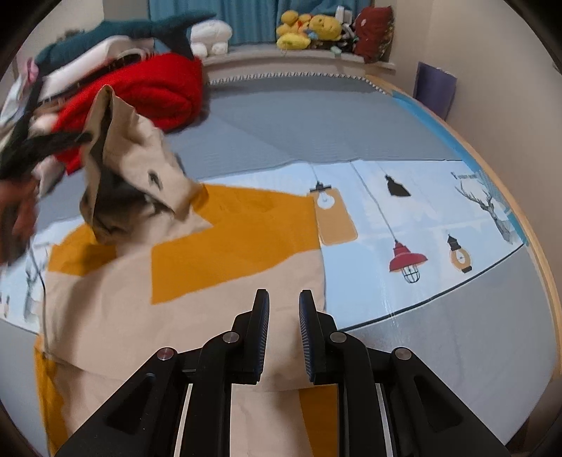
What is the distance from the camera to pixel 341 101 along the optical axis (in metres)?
0.645

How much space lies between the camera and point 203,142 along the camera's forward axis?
1.609 ft

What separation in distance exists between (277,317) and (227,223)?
0.159m

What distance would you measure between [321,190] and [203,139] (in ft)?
1.128

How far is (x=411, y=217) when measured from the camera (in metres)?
0.349

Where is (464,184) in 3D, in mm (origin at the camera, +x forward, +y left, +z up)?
(407, -480, 143)

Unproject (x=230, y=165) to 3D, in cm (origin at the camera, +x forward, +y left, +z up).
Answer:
(42.9, 10.7, 15.4)

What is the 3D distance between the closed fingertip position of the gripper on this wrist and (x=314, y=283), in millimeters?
148

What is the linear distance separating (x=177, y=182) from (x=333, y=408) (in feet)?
1.226

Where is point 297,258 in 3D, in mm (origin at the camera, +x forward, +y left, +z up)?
(293, -22, -26)

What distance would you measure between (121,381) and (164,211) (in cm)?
28.2

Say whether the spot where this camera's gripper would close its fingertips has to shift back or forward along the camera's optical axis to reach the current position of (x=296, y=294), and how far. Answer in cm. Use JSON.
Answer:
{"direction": "forward", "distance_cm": 13.5}

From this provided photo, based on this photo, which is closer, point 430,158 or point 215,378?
point 215,378

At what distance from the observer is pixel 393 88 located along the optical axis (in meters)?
0.708

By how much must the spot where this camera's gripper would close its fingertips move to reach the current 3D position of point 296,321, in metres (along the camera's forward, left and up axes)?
(0.116, -0.017, -0.062)

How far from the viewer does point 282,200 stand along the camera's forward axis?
0.356 m

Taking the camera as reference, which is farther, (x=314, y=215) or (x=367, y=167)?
(x=367, y=167)

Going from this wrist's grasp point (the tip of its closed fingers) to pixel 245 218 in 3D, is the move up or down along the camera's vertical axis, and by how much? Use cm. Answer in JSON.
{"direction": "up", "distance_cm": 6.9}

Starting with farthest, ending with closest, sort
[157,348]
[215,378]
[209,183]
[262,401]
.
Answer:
[209,183], [157,348], [262,401], [215,378]

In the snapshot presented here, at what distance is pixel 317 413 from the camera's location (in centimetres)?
18.2

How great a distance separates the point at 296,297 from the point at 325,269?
64 mm

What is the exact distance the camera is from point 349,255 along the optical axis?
12.19 inches

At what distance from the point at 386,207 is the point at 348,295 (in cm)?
18.8

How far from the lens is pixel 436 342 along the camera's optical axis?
225 millimetres

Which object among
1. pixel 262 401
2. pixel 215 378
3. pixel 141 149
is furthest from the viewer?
pixel 141 149

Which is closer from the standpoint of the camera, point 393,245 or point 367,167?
point 393,245

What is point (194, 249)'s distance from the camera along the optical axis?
284mm
